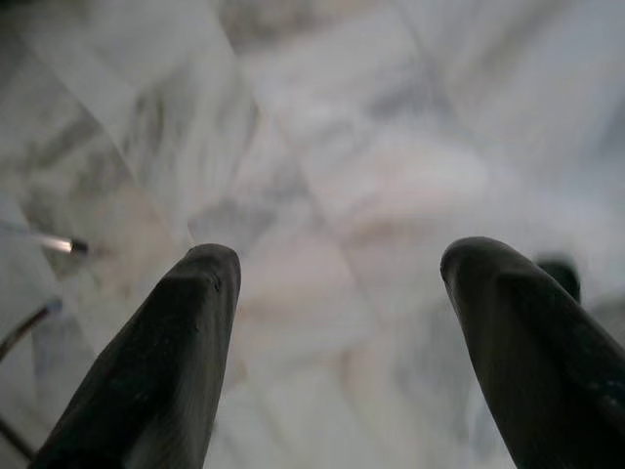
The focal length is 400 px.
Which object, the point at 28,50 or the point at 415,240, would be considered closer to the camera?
the point at 415,240

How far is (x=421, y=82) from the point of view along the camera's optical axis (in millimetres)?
692

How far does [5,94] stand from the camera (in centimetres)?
100.4

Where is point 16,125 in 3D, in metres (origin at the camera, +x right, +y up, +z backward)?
(-0.759, 0.271, -0.985)

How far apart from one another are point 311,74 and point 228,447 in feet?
2.558

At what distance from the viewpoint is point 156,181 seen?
85.4 centimetres

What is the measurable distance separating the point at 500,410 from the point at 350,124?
69.6cm

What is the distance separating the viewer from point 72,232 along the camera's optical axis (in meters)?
0.909

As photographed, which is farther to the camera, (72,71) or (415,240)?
(72,71)

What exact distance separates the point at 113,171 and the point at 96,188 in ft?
0.196

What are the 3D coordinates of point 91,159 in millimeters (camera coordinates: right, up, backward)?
(-524, 170, -906)

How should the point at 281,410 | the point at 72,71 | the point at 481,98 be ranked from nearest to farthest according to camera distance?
the point at 481,98 → the point at 281,410 → the point at 72,71

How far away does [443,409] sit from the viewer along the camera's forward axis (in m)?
0.658

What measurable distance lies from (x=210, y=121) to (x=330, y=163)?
287mm

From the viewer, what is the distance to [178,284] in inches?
2.89

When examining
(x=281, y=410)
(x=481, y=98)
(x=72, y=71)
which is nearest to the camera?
(x=481, y=98)

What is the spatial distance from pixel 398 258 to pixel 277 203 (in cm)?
25.2

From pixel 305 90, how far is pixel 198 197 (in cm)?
30.8

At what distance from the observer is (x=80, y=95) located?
92.4 cm

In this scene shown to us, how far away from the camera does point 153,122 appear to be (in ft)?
2.840

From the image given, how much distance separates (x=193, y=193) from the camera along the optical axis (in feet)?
2.715

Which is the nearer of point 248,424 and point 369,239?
point 369,239

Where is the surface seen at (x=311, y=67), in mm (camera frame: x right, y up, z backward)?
(-14, 327, -780)
